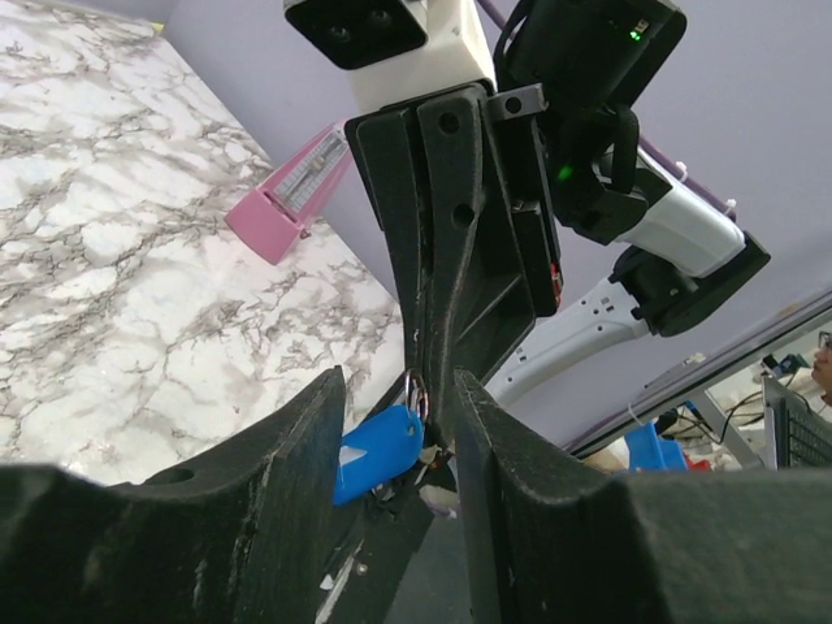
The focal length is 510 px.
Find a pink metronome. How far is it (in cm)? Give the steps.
Location: (276, 213)
Edges: (279, 168), (321, 210)
Span in pixels = √((321 - 279)² + (210 - 168)²) = 59 px
True span ≈ 7.8 cm
Depth = focal length · true span / span in pixels = 510 · 7.8 / 59 = 67.4 cm
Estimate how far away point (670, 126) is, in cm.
71.2
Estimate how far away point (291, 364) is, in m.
0.615
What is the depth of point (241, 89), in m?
0.891
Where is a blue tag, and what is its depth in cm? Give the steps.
Location: (382, 447)
Edges: (359, 427), (387, 479)
Span in pixels = √((387 - 359)² + (479 - 427)²) = 59 px
True span ≈ 1.8 cm
Depth = focal length · true span / span in pixels = 510 · 1.8 / 59 = 15.6 cm
